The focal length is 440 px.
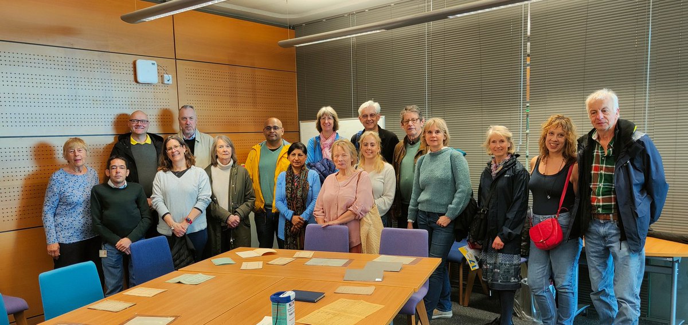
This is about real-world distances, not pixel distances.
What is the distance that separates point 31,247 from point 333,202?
9.96ft

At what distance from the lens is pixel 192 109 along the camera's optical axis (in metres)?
4.89

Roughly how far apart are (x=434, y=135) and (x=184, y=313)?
240 centimetres

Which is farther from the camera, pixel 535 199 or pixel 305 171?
pixel 305 171

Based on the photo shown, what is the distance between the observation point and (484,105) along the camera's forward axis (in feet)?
16.6

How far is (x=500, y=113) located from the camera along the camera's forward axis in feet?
16.2

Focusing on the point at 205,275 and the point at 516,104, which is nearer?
the point at 205,275

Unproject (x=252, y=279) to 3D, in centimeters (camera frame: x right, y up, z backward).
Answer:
(-56, -72, -272)

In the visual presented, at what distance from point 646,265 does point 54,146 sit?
556 centimetres

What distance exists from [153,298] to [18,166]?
2797mm

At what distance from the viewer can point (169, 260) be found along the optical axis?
3.42 meters

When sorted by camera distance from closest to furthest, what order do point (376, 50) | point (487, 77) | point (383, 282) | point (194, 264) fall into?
point (383, 282), point (194, 264), point (487, 77), point (376, 50)

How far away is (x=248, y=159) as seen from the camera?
497 centimetres

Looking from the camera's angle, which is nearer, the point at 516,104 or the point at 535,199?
the point at 535,199

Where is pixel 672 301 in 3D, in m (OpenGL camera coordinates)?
(2.62, -1.11, -3.55)

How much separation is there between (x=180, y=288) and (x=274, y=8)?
4393 millimetres

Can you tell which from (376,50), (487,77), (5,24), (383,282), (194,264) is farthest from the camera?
(376,50)

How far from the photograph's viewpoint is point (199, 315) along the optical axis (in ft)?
7.05

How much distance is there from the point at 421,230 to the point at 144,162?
2952 millimetres

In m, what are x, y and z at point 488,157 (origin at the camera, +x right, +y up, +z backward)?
(1.66, 0.05, -5.09)

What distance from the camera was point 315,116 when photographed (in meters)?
6.56

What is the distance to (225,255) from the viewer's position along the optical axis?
3348mm

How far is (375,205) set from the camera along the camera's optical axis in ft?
12.7
